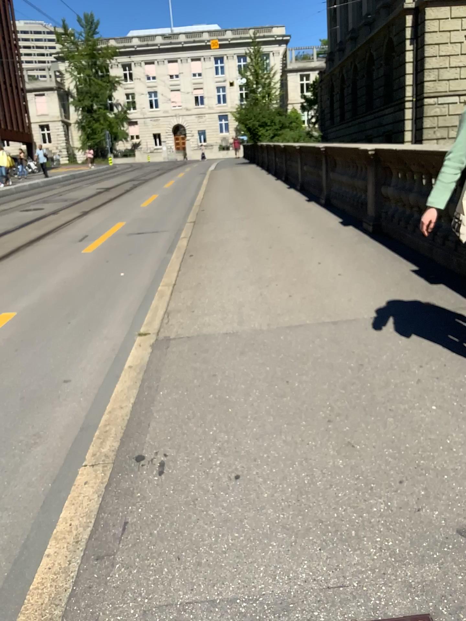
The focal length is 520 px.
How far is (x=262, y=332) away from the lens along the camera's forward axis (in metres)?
3.75

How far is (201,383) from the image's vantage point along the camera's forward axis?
303 centimetres

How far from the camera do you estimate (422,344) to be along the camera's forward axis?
329cm

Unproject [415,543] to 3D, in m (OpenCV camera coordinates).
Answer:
(0.60, 0.78, 1.73)

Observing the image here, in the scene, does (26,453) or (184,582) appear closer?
(184,582)

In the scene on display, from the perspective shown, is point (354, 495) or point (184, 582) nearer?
point (184, 582)

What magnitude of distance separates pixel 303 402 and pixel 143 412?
2.78ft

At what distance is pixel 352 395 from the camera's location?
2717 millimetres

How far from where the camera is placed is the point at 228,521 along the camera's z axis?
6.30 feet

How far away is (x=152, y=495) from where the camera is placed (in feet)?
6.93

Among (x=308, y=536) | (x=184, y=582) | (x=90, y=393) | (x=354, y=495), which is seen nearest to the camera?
(x=184, y=582)

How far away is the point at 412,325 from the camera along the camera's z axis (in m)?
3.61

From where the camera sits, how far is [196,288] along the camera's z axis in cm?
474

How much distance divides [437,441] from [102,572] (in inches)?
56.9

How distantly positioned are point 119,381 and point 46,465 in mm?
788

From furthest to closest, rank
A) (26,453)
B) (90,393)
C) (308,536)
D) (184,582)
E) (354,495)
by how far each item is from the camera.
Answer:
(90,393)
(26,453)
(354,495)
(308,536)
(184,582)

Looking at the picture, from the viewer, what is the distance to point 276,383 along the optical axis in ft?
9.65

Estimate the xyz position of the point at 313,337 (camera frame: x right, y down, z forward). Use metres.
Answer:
(0.54, 0.20, 3.58)

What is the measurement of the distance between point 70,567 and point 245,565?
60 cm

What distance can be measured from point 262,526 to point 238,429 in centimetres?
68

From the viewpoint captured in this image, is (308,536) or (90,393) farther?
(90,393)

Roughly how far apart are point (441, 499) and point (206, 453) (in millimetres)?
993

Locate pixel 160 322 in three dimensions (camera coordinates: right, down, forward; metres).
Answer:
(-0.58, 0.11, 4.08)
